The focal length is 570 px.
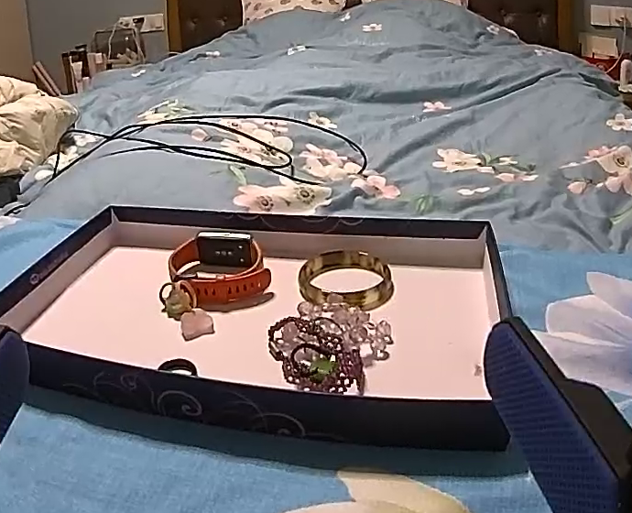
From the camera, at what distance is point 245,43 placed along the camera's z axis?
194.4 centimetres

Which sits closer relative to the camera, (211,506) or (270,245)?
(211,506)

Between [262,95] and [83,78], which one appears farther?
[83,78]

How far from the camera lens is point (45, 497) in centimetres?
21.4

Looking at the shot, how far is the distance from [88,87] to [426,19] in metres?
1.172

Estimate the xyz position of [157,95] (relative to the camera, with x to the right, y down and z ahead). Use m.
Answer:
(-0.357, -0.359, 1.195)

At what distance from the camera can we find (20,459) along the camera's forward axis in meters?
0.233

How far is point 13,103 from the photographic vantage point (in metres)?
0.960

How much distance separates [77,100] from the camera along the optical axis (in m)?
1.426

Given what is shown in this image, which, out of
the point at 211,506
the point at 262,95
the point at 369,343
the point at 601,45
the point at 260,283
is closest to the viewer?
the point at 211,506

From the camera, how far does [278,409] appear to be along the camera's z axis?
248mm

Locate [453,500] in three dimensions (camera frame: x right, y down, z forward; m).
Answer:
(0.059, 0.103, 0.215)

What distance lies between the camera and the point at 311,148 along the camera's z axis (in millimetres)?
945

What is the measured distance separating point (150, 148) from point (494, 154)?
58.8 cm

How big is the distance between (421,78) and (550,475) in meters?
1.270

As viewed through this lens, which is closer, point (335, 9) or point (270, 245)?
point (270, 245)

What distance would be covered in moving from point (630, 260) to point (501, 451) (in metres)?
0.220

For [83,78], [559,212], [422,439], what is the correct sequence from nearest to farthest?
[422,439], [559,212], [83,78]

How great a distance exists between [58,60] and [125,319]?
2.873m

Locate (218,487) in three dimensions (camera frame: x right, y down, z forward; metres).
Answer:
(-0.040, 0.102, 0.229)

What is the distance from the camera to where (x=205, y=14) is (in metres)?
2.278

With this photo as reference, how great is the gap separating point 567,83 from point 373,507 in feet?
3.958

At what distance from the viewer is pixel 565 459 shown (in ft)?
0.269
